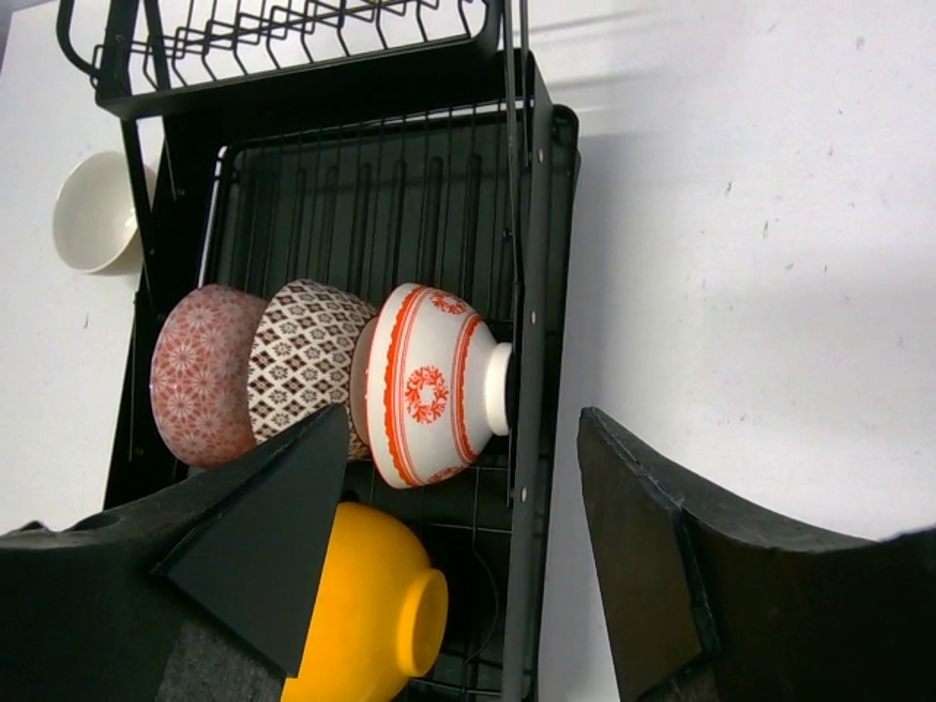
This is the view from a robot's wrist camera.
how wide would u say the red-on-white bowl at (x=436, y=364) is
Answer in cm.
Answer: Best guess: 6.8 centimetres.
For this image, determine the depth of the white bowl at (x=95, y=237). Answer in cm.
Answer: 53.5 centimetres.
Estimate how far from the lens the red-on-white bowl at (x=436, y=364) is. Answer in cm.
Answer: Roughly 27.6 centimetres from the viewpoint.
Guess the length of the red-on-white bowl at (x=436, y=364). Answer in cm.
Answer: That's around 9.9 centimetres.
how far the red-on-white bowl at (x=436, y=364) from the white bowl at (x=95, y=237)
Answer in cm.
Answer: Just about 44.2 centimetres.
